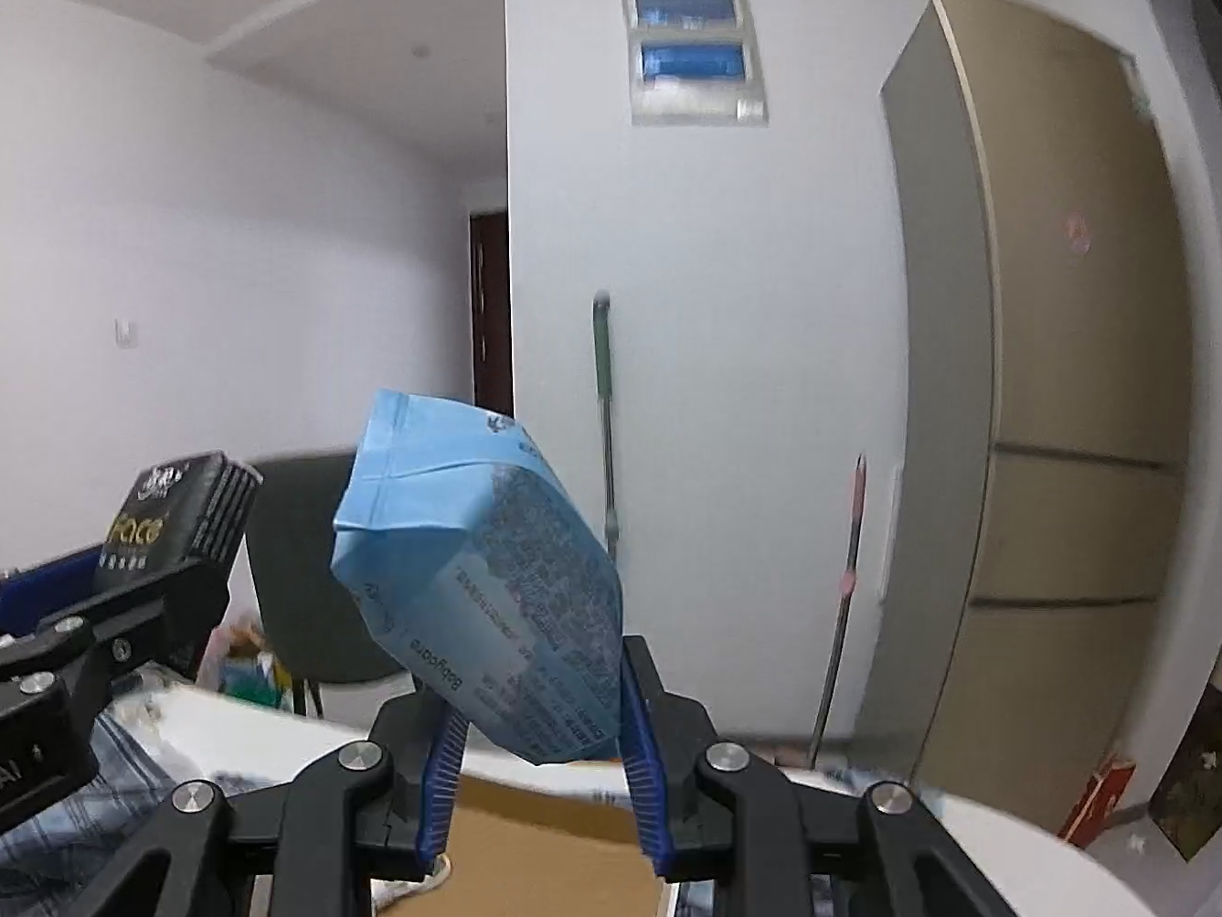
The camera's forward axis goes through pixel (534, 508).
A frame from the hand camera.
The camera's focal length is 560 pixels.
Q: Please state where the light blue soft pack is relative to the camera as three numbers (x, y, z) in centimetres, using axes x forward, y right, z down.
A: (7.9, -0.7, 0.9)
